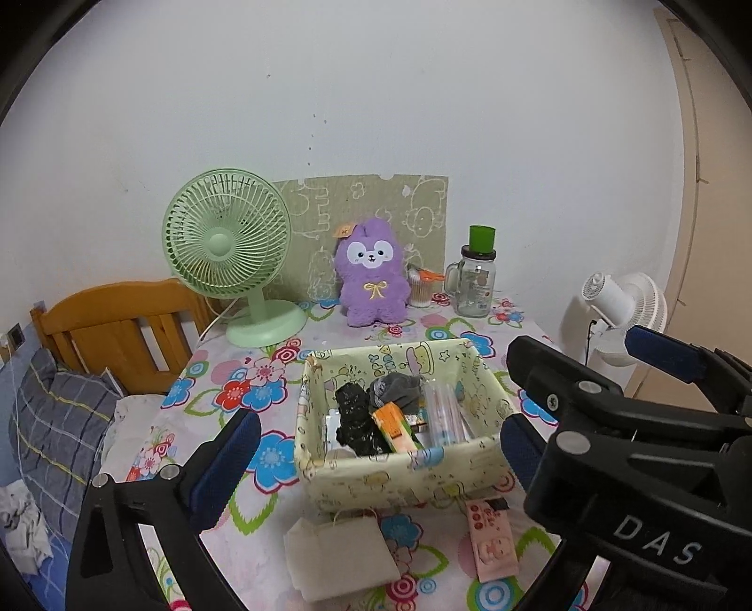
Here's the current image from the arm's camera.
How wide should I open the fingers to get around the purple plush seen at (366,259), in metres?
0.121 m
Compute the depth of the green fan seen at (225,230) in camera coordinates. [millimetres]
Roughly 357 mm.
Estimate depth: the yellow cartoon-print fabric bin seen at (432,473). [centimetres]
It's about 21.6 cm away.
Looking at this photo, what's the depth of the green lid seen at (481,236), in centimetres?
Roughly 50.9 cm.
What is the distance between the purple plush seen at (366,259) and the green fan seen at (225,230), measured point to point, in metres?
0.274 m
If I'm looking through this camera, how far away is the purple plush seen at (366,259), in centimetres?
That's 54.9 cm.
